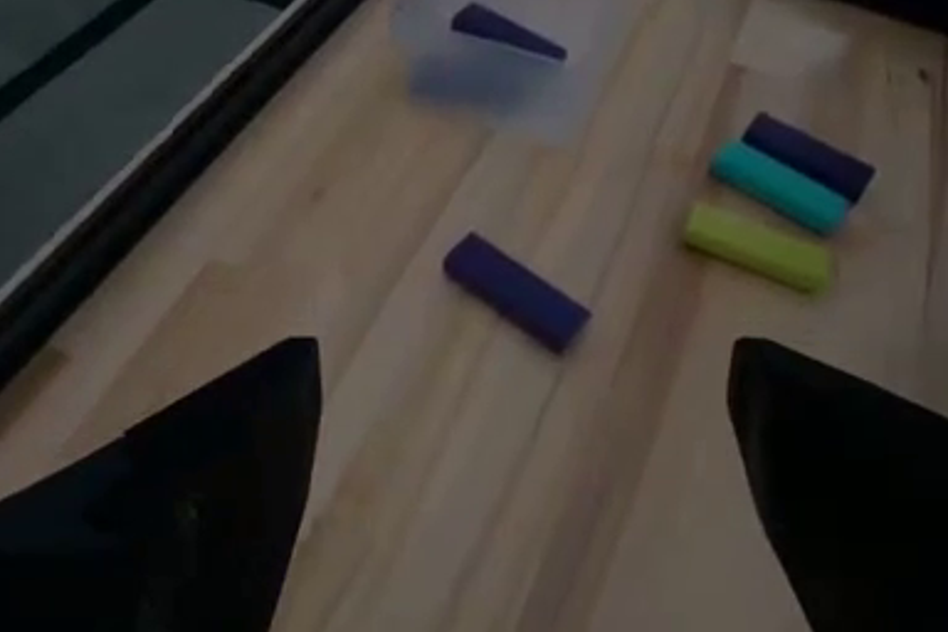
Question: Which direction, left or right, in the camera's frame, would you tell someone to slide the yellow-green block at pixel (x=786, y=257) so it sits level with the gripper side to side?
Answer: left

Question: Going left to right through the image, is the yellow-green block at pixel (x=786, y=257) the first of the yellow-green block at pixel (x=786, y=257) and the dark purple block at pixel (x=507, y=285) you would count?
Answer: no

